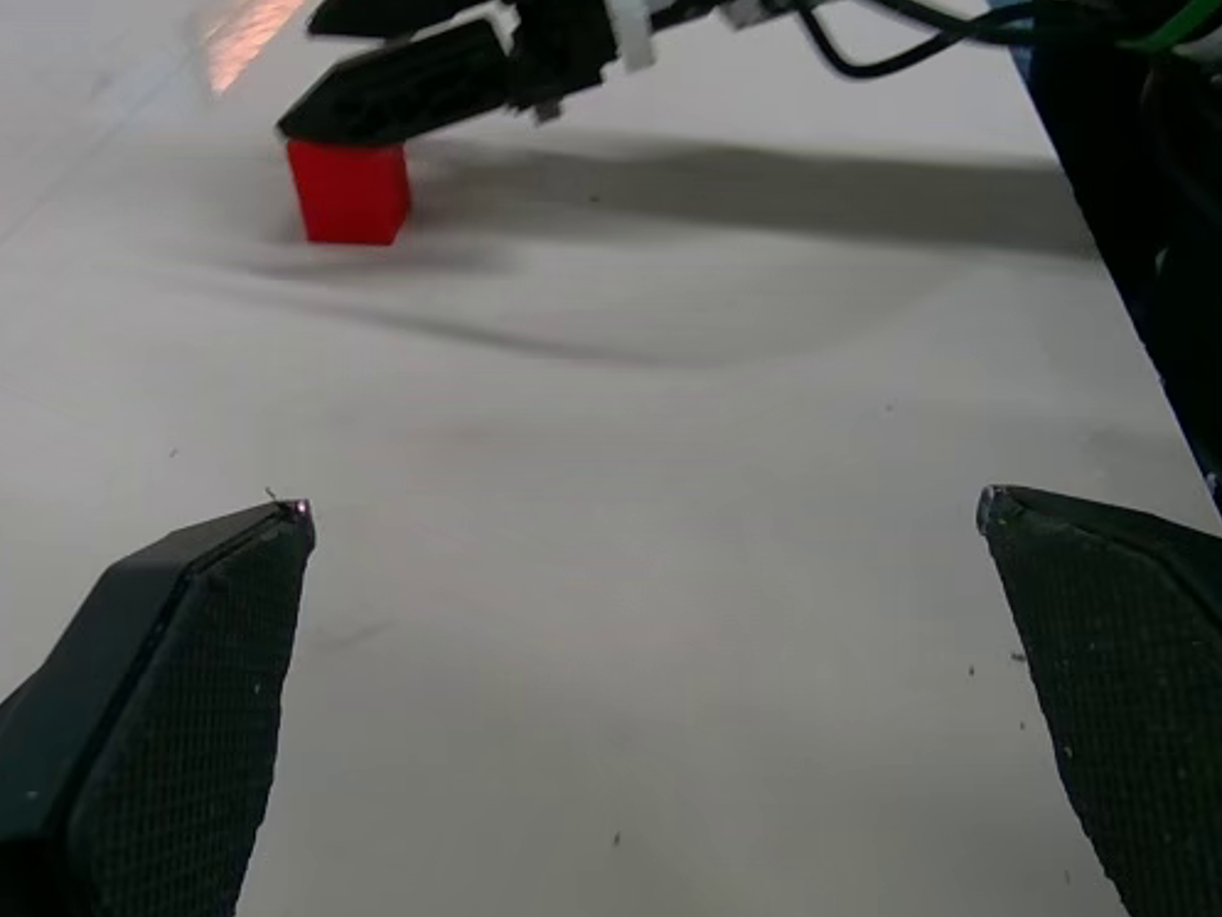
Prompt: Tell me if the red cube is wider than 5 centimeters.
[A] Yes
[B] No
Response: B

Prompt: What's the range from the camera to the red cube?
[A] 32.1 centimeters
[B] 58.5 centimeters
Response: A

